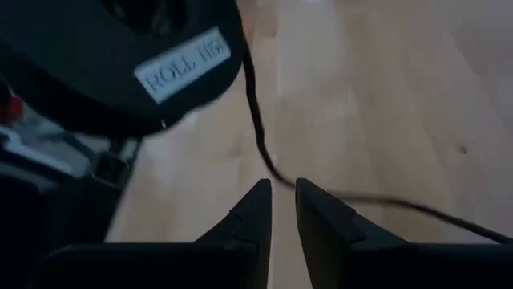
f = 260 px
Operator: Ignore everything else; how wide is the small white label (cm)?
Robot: 1.2 cm
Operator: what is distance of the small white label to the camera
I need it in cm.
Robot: 8.0 cm
